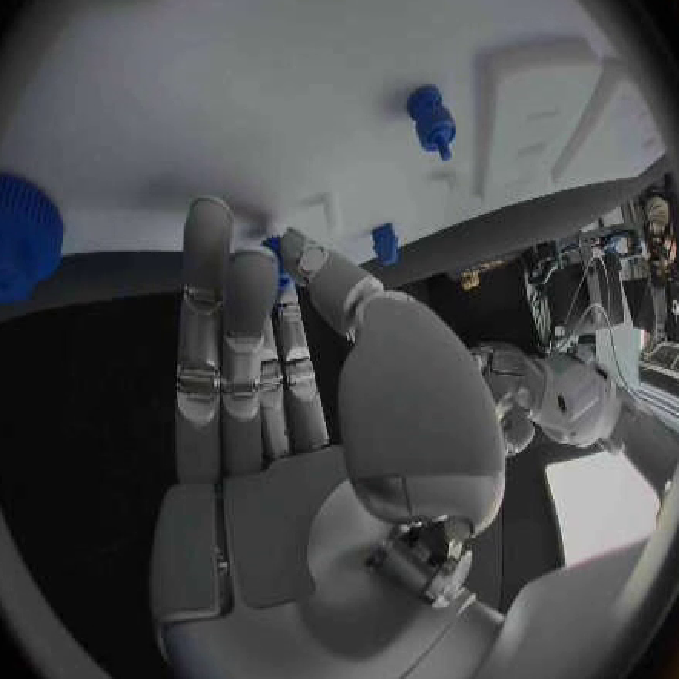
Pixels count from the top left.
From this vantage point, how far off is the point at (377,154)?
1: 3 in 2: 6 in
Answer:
1
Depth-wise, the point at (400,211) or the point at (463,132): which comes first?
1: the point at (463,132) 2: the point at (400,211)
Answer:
1
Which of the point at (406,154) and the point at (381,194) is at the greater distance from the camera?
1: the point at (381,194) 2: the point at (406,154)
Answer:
1
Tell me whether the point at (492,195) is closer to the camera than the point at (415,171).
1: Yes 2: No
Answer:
2
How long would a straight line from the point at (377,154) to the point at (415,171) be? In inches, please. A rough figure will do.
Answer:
1 in
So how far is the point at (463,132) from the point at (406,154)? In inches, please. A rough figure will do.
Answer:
1 in
